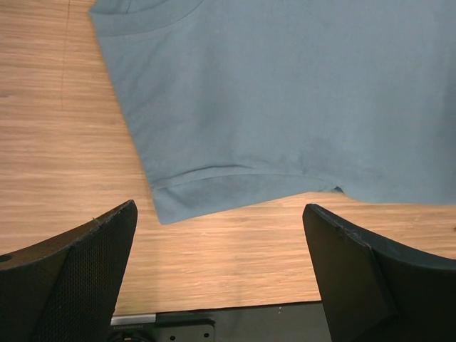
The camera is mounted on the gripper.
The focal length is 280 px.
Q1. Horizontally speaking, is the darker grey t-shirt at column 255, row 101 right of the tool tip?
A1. Yes

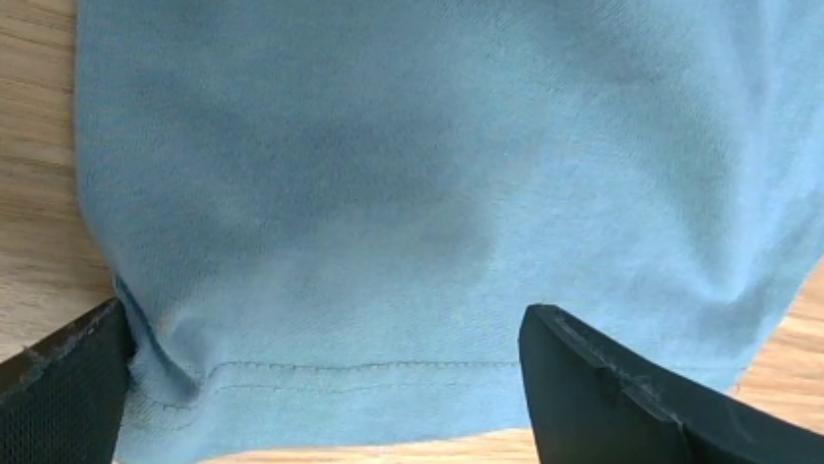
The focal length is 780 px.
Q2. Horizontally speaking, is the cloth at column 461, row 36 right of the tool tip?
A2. Yes

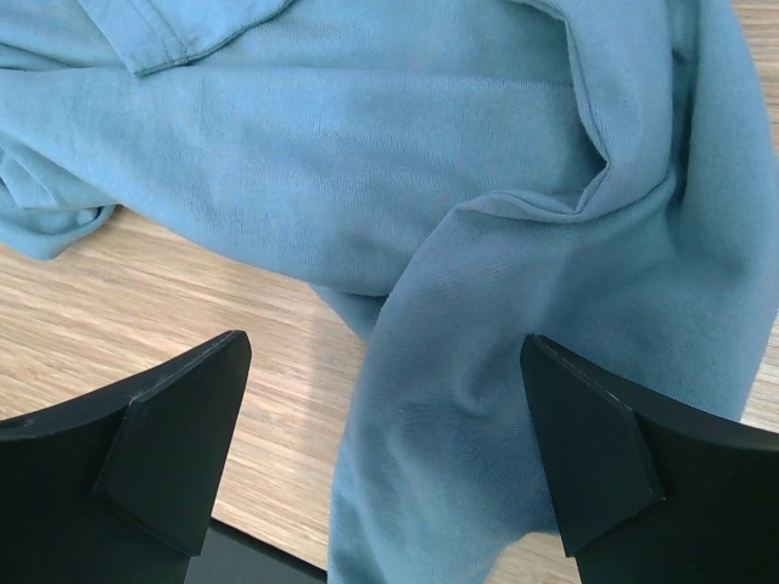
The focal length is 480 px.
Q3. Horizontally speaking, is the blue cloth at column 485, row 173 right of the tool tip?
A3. Yes

